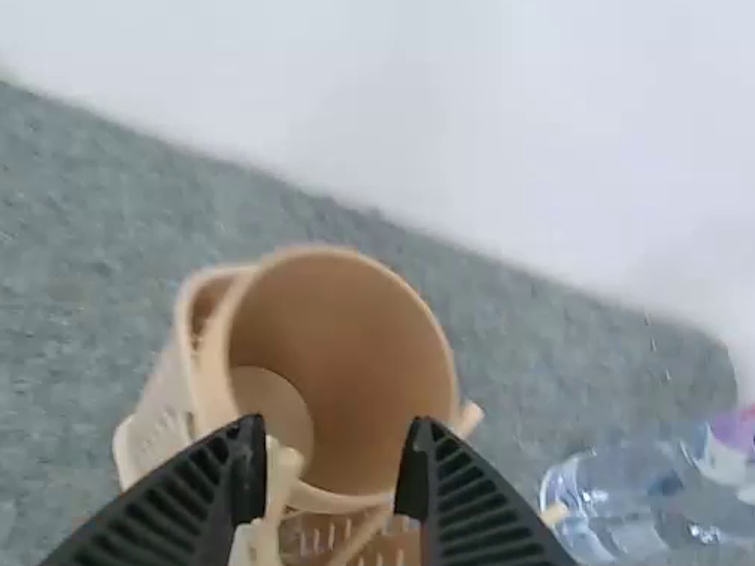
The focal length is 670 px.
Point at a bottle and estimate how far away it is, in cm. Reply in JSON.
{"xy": [703, 483], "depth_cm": 32.0}
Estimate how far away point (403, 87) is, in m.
0.356
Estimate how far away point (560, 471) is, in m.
0.409
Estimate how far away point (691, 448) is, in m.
0.325
